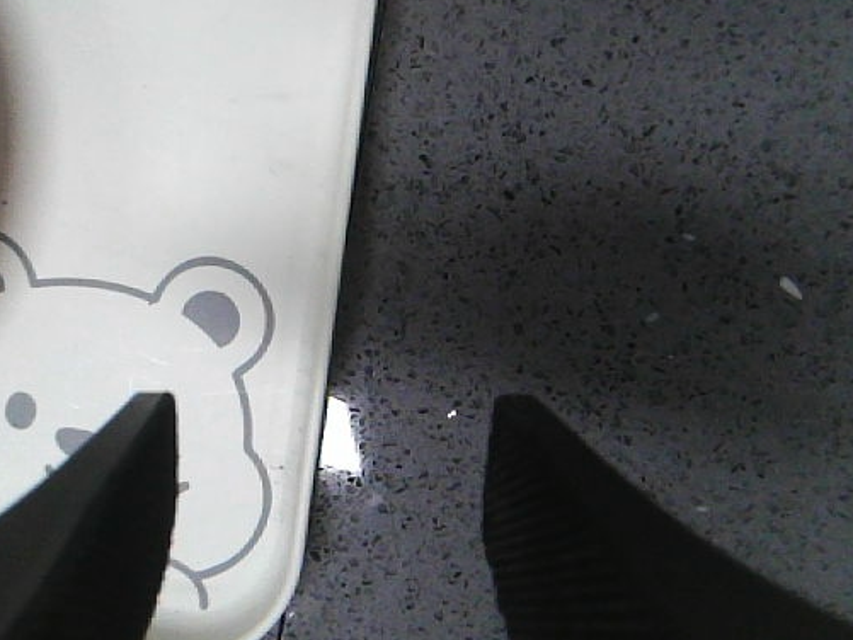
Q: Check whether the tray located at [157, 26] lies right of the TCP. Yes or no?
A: No
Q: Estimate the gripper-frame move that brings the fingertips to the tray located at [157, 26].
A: Left by 4.9cm, then up by 4.3cm, then forward by 14.1cm
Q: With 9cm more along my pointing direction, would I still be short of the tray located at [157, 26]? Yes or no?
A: Yes
